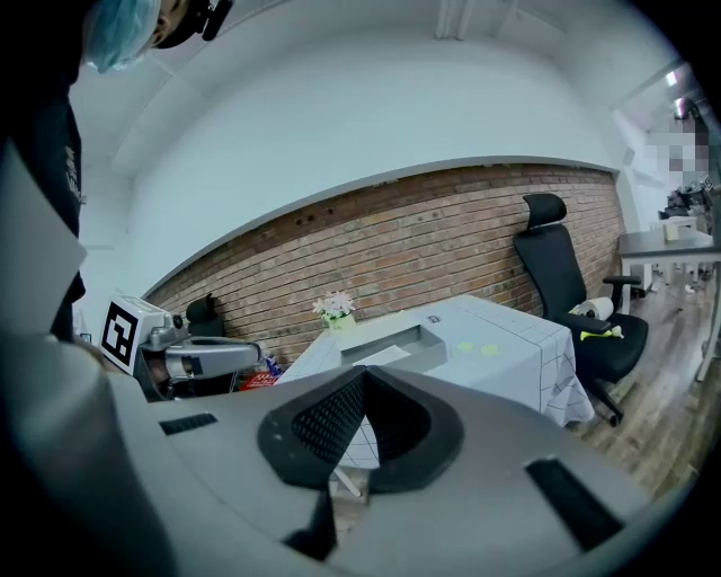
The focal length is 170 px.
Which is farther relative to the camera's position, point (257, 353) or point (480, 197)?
point (480, 197)

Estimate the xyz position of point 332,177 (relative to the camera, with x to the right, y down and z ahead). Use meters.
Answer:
(-0.145, -0.521, 0.734)

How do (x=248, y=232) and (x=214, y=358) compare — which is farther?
(x=248, y=232)

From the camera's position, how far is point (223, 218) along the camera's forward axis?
814 mm

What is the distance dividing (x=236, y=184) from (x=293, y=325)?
92.2 centimetres

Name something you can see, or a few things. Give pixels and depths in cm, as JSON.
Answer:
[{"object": "open box", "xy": [394, 348], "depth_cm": 43.8}]

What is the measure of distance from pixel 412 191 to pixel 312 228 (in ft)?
1.925

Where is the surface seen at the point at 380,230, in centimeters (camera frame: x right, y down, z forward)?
(9.1, -29.0, 86.9)

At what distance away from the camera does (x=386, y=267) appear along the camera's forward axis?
34.74 inches

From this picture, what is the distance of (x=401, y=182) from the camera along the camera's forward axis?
0.830 m

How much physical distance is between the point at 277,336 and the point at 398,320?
826mm

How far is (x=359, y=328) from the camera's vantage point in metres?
0.570

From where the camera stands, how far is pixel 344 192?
31.99 inches

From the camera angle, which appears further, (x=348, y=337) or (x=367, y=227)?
(x=367, y=227)

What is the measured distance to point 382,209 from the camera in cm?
85.7

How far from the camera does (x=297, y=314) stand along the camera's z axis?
0.962 metres

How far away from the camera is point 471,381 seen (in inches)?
10.71
